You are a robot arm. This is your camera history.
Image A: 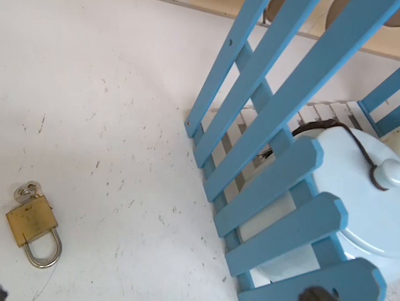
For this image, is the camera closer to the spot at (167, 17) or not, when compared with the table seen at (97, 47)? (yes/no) No.
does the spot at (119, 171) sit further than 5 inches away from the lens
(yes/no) Yes.
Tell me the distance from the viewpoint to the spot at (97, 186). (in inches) 12.1 inches.
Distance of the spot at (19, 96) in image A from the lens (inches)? It's 12.6 inches away.
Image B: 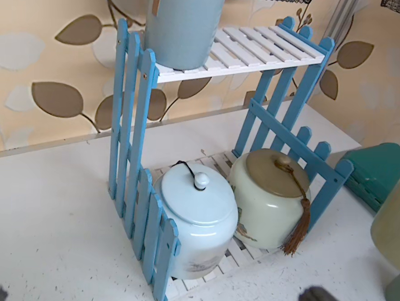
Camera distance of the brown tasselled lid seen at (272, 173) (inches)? About 18.9 inches.
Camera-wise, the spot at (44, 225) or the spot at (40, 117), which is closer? It's the spot at (44, 225).
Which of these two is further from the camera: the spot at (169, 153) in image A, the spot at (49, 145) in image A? The spot at (169, 153) in image A is the more distant one.
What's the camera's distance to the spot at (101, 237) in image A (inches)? The spot at (101, 237) in image A sits about 11.3 inches away.
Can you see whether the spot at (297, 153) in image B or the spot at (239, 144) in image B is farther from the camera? The spot at (239, 144) in image B is deeper.
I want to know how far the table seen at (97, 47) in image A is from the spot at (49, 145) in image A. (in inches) Around 6.1 inches.
